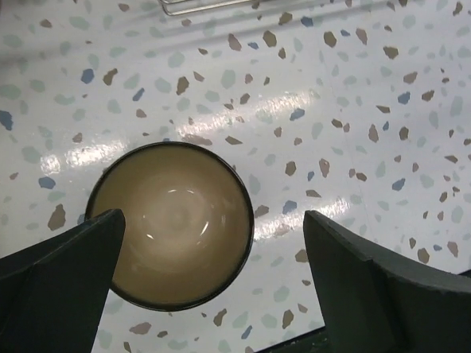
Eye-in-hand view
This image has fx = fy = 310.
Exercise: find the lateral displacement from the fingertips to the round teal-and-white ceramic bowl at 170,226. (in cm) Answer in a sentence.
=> The TCP must translate sideways to align with the round teal-and-white ceramic bowl at 170,226, by 4.5cm to the left.
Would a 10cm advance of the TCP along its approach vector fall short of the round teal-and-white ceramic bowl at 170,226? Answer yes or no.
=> no
